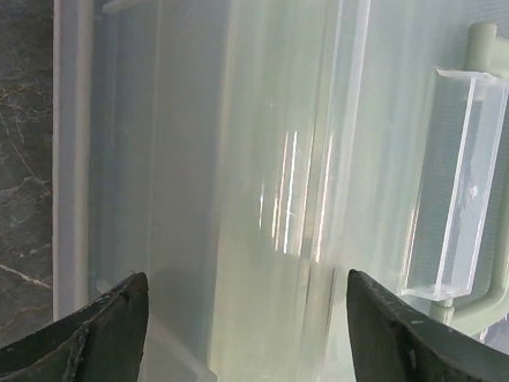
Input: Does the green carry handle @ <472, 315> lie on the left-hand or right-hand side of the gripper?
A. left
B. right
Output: B. right
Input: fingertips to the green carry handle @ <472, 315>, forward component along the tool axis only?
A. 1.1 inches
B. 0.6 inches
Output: B. 0.6 inches
